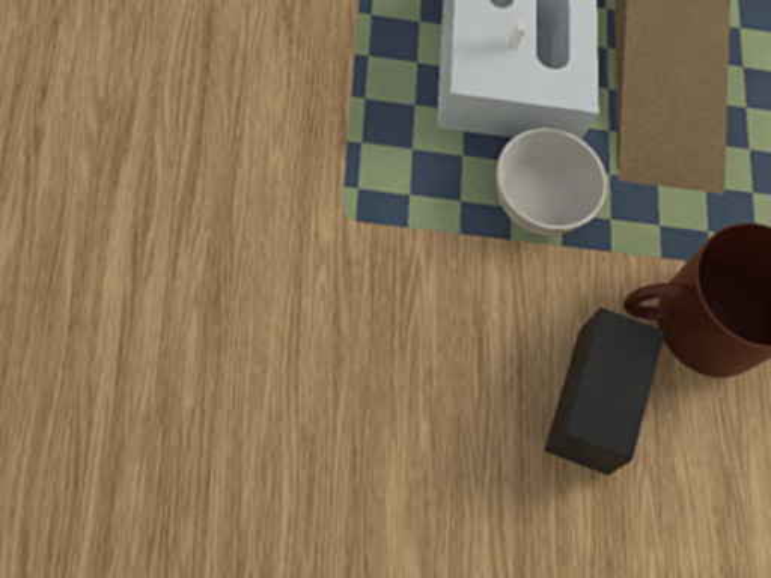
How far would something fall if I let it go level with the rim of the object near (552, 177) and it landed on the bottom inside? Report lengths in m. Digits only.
0.028
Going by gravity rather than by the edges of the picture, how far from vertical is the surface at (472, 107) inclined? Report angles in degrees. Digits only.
0
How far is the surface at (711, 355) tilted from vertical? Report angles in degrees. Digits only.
2
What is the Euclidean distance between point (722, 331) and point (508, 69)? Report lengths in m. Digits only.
0.245
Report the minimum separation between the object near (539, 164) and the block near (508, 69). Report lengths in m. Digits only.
0.007
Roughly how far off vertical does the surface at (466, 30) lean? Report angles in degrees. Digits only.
90
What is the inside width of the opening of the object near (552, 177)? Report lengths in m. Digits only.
0.078
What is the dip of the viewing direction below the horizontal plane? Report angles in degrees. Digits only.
67
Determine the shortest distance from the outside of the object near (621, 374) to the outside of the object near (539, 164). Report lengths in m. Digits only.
0.067
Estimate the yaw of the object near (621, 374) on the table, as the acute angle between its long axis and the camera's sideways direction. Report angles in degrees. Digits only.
71
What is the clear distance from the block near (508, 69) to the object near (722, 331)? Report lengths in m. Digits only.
0.124
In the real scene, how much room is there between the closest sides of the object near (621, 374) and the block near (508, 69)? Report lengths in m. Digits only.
0.153
